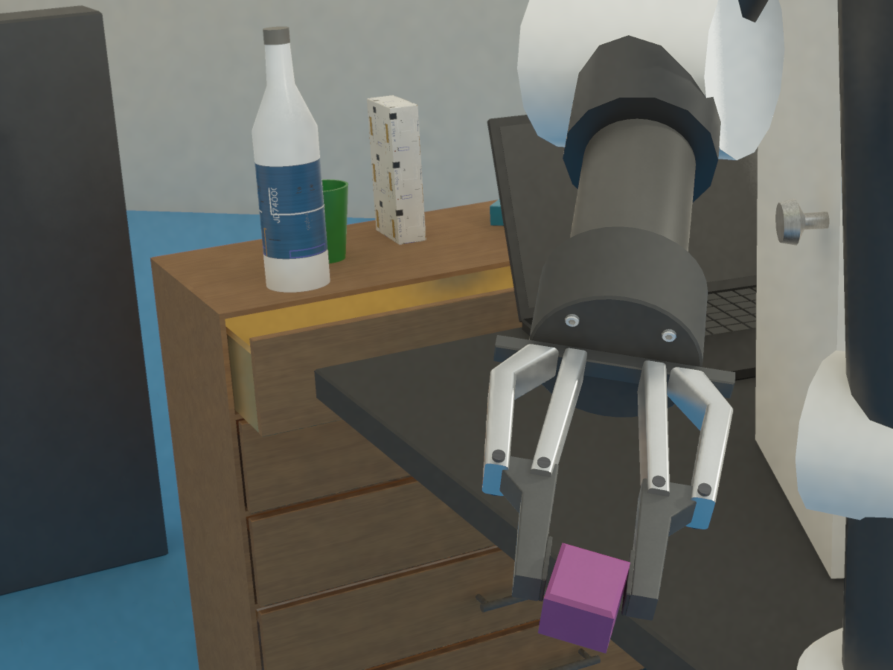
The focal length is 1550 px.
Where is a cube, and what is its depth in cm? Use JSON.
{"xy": [583, 598], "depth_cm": 47.0}
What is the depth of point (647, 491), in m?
0.506
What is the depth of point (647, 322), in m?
0.538
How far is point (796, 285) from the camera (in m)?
1.006
